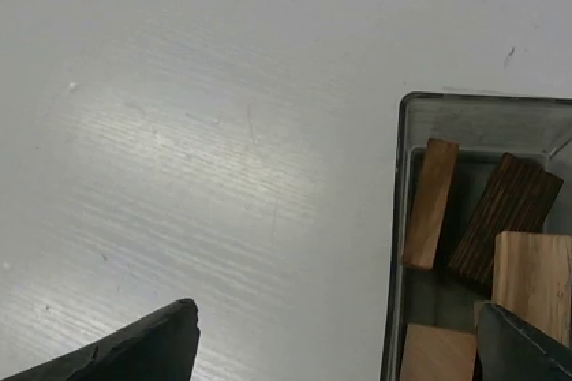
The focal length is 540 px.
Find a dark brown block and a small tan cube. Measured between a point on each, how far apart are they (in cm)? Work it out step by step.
Dark brown block: pixel (522, 189), depth ≈ 23.8 cm
Small tan cube: pixel (440, 355), depth ≈ 23.5 cm
Gap across the image ≈ 8.2 cm
Depth gap = 23.8 − 23.5 = 0.3 cm
Total distance = √(gap across the image² + depth gap²) = √(8.2² + 0.3²) = 8.2 cm
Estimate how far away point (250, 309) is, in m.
0.28
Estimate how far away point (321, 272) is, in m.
0.28
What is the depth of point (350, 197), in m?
0.28
